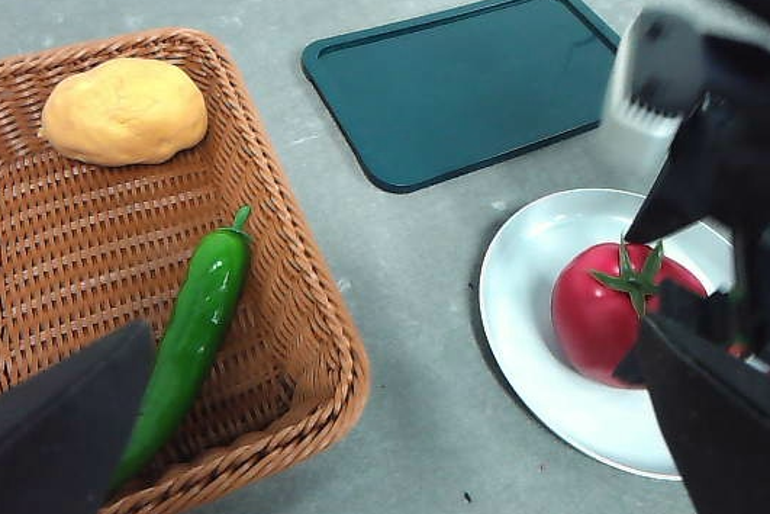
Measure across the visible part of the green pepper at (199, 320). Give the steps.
True size ~ 14.1 cm
Opposite edges: (148, 463), (241, 207)
Size in the image = sqrt((241 - 148)**2 + (463 - 207)**2) = 272 px
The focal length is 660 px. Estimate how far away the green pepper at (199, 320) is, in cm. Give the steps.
Depth = focal length * true size / size in the image = 660 * 14.1 / 272 = 34.2 cm
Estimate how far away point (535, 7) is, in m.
0.611
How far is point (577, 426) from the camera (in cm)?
36.1
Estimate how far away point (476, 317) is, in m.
0.404
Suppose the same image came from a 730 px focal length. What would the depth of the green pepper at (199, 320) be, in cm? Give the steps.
Depth = focal length * true size / size in the image = 730 * 14.1 / 272 = 37.8 cm
